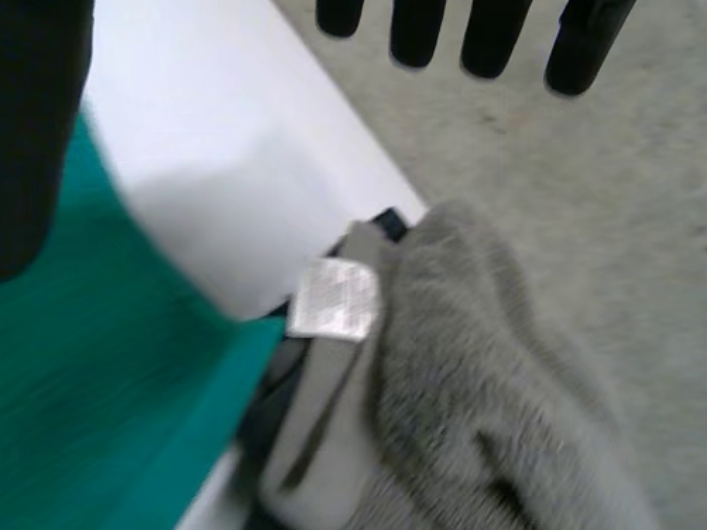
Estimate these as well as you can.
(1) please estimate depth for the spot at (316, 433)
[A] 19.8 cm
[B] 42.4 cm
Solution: [A] 19.8 cm
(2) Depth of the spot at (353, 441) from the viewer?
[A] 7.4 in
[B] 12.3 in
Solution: [A] 7.4 in
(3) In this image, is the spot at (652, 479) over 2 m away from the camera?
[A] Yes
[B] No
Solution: [B] No
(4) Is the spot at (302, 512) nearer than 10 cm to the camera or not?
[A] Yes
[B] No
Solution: [B] No
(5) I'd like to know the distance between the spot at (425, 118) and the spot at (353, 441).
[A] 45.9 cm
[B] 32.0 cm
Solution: [A] 45.9 cm
